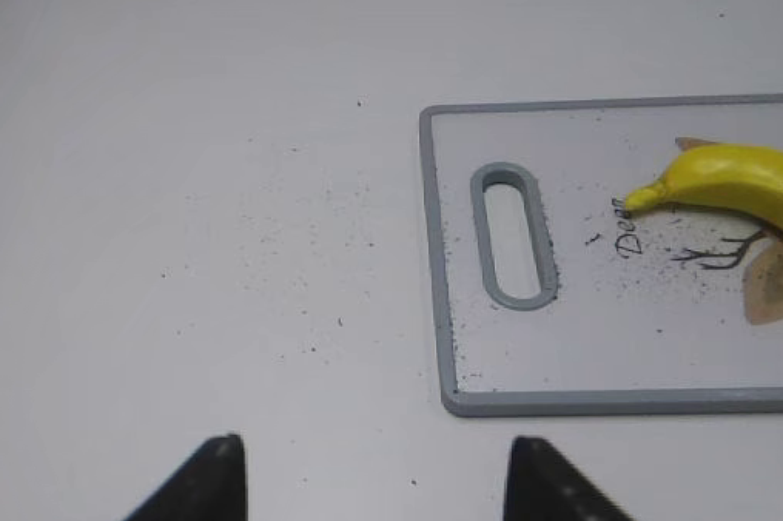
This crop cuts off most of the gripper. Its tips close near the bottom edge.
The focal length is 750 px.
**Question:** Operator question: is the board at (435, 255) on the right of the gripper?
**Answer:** yes

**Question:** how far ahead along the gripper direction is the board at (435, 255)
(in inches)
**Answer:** about 12.1 in

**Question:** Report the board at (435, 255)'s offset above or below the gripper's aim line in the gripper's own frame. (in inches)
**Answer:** down: 2.2 in

